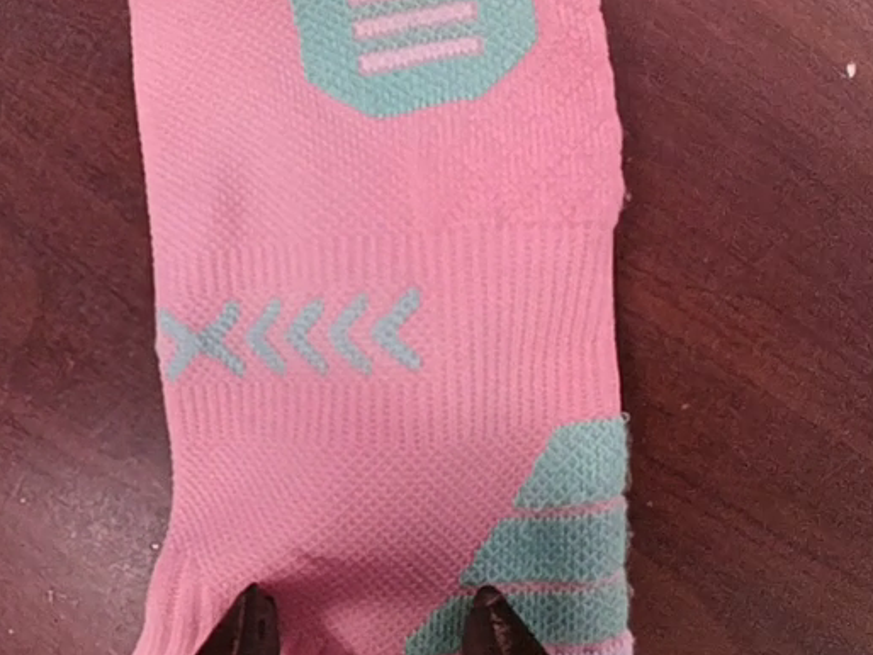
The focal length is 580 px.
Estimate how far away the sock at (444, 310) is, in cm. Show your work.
Real size ≈ 8.1 cm
Edges: (157, 310), (612, 310)
Apparent size = 612 − 157 = 455 px
Depth = focal length × real size ÷ apparent size = 580 × 8.1 ÷ 455 = 10.3 cm
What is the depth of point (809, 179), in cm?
9.9
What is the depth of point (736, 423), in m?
0.096
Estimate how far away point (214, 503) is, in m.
0.096
